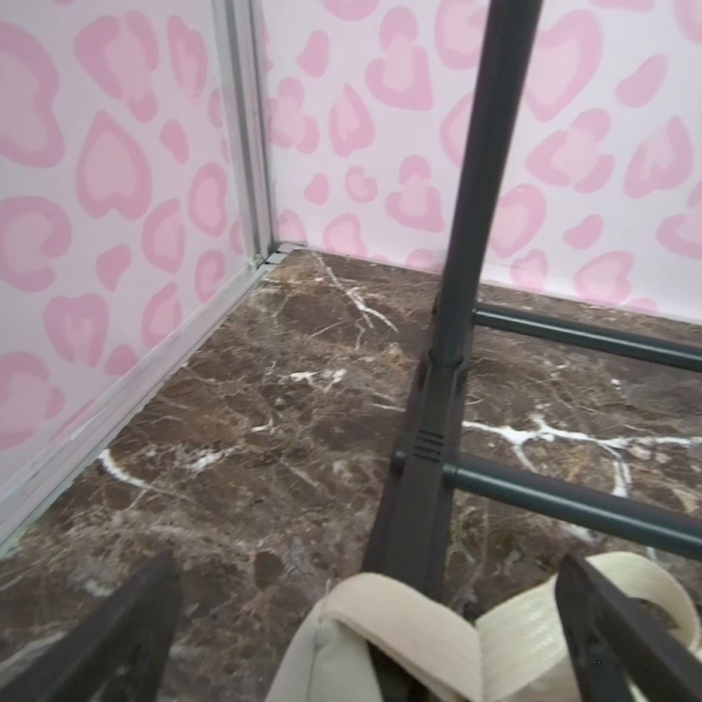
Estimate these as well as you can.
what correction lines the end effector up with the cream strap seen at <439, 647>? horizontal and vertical 3 centimetres to the right, 6 centimetres down
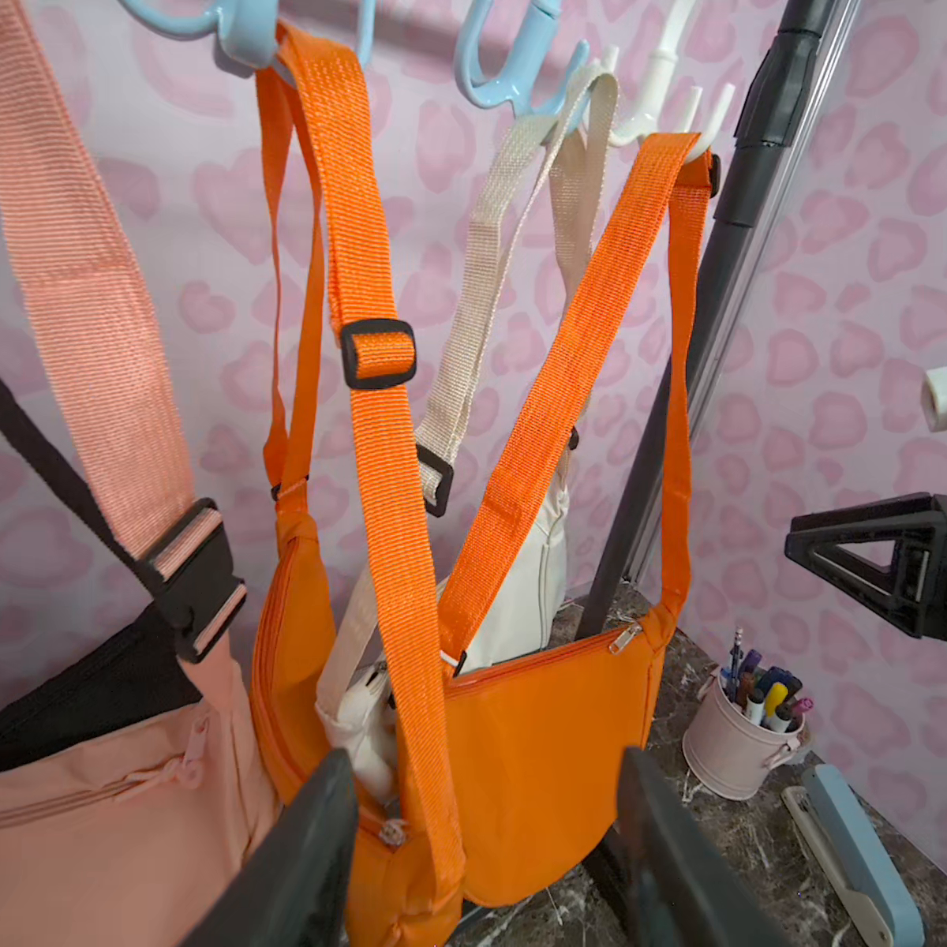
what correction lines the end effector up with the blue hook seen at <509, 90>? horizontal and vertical 1 centimetre to the right, 13 centimetres up
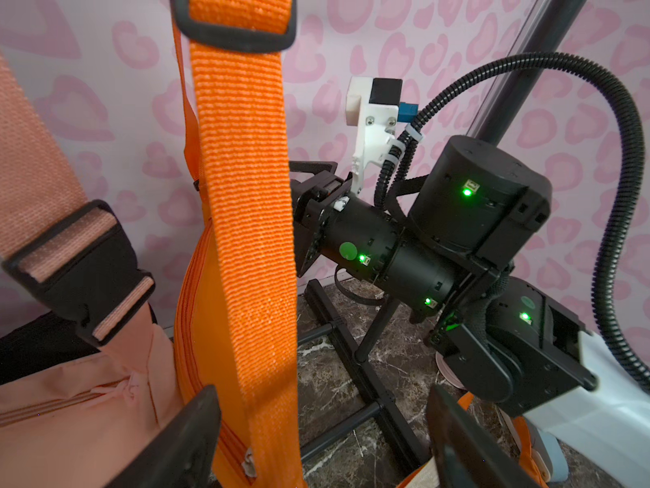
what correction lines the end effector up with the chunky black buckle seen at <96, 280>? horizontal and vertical 11 centimetres to the left, 1 centimetre up
